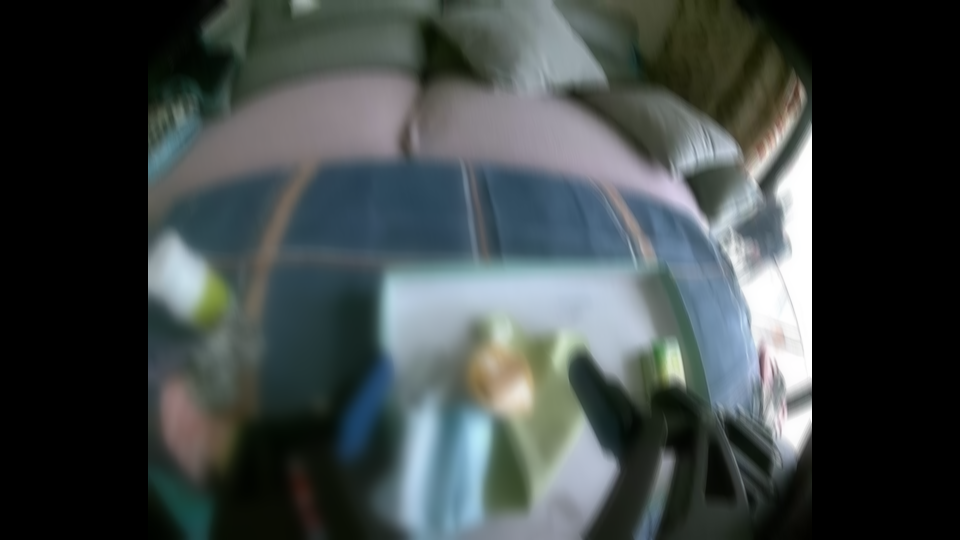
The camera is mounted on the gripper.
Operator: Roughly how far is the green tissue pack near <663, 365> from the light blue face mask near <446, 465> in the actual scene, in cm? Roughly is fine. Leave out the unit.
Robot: 19
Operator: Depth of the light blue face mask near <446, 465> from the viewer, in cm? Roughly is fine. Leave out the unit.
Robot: 12
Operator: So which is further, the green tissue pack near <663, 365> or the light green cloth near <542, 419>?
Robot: green tissue pack
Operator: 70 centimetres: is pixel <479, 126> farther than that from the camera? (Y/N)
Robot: N.
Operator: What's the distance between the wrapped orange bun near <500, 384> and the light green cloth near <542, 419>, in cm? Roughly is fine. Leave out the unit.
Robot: 4
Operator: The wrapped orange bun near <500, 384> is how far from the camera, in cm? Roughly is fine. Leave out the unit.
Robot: 15
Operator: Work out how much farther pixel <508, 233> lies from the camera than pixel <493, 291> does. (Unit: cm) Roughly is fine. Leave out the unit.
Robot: 4
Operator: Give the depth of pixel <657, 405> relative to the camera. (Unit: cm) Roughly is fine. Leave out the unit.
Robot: 11
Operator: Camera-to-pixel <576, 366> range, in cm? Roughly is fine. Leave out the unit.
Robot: 10
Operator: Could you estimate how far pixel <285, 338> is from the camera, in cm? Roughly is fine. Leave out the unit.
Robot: 15
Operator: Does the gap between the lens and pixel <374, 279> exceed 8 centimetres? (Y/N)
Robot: Y.
